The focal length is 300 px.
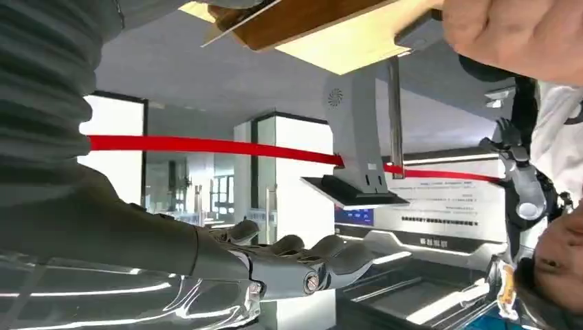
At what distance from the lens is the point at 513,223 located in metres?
1.557

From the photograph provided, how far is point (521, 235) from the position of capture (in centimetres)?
148.3

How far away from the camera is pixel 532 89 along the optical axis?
1616 millimetres

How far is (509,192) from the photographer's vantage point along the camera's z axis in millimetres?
1605
